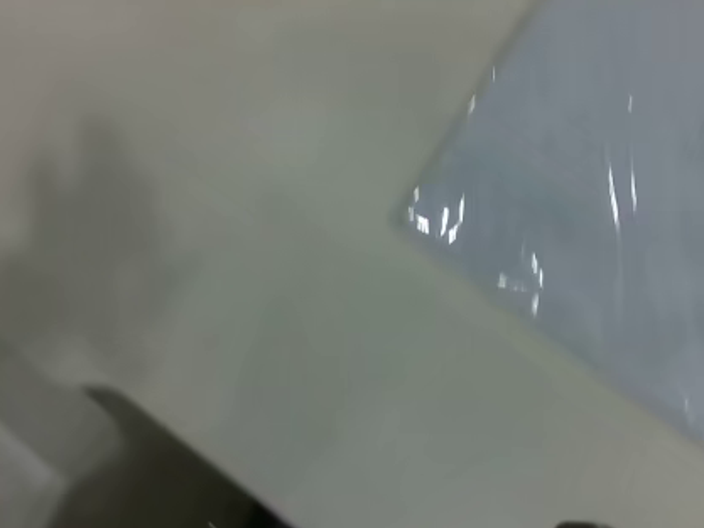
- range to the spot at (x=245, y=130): 62.7 cm
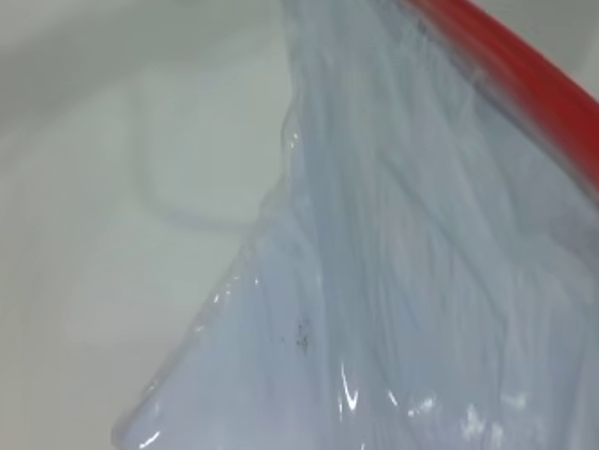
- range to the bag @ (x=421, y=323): 35.5 cm
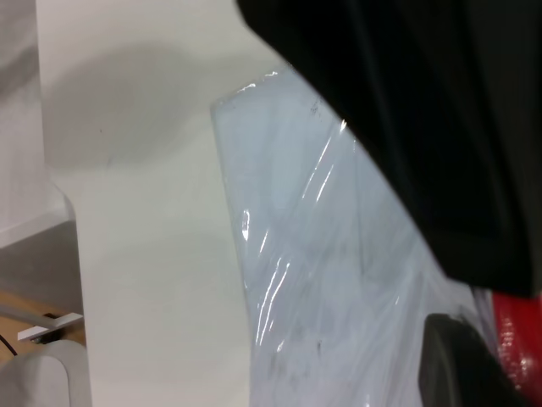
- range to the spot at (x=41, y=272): 104.0 cm
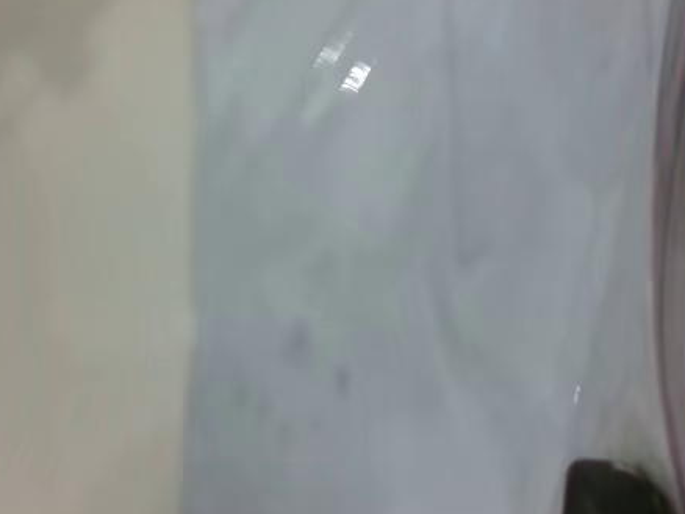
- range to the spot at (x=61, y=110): 38.4 cm
